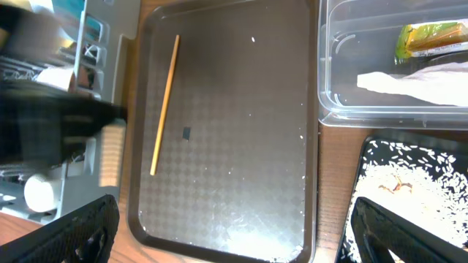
<question>the depth at the wrapper at 428,38? In cm, please. Answer in a sentence.</question>
<answer>In camera coordinates, the wrapper at 428,38 has a depth of 25.4 centimetres.</answer>
<question>alignment move for the wrapper at 428,38? In cm, please. Answer in a sentence.</question>
<answer>Depth aside, aligning with the wrapper at 428,38 needs a move of 21.2 centimetres right and 5.6 centimetres up.</answer>
